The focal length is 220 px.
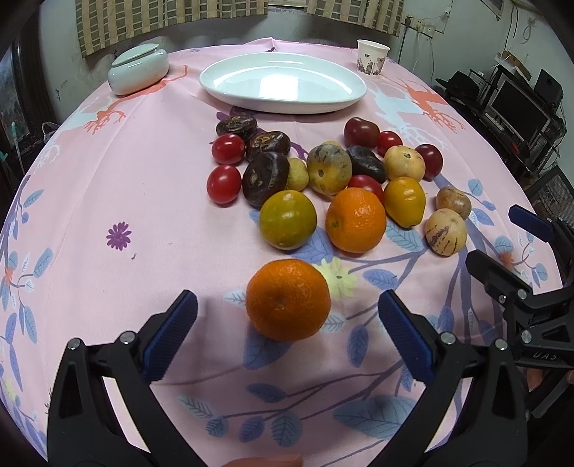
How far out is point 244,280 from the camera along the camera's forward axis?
0.143 m

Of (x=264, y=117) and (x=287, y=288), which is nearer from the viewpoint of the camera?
(x=287, y=288)

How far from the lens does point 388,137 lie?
0.210m

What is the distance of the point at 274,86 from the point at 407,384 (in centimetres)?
39.0

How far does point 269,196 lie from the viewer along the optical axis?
15.6 centimetres

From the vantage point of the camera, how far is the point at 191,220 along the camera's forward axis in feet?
0.532

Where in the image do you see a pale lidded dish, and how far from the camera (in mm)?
[138, 69], 255 mm

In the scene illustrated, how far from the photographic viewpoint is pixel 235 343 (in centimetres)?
12.0

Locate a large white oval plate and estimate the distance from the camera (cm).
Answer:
[283, 82], 30.3 cm

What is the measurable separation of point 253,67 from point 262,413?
46.6cm

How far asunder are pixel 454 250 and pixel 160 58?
0.548 meters

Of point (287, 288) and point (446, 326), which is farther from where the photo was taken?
point (446, 326)

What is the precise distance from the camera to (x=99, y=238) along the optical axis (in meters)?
0.143

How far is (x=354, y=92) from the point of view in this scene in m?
0.277

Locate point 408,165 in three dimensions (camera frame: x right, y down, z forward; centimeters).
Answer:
(11.7, -6.5, 18.2)

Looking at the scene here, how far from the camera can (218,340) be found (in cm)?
11.9

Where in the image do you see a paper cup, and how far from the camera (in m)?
(373, 57), 0.323 m

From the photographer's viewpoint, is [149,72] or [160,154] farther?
[149,72]

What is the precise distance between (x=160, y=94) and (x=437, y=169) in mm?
418

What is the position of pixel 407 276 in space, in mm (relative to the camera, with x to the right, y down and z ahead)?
(94, 34, 152)
